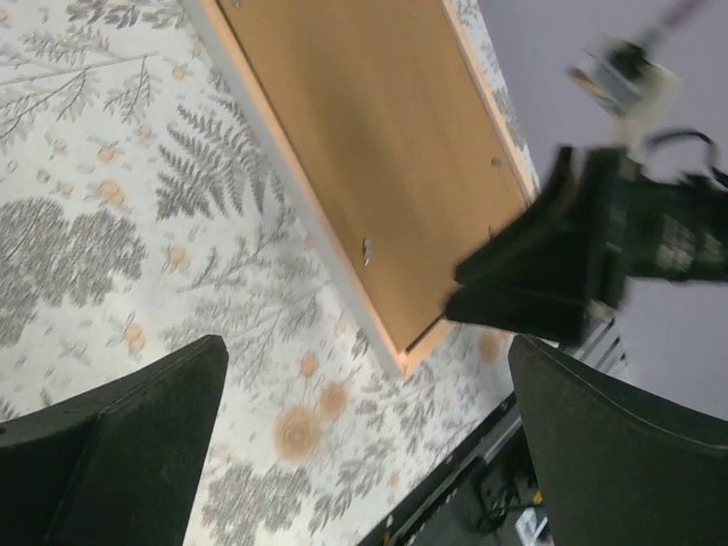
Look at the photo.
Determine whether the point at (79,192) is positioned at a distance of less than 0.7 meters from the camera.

yes

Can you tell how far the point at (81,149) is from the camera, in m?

0.320 meters

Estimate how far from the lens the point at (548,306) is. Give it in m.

0.260 meters

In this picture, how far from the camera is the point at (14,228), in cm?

29.0 centimeters

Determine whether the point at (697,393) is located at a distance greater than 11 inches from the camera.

yes

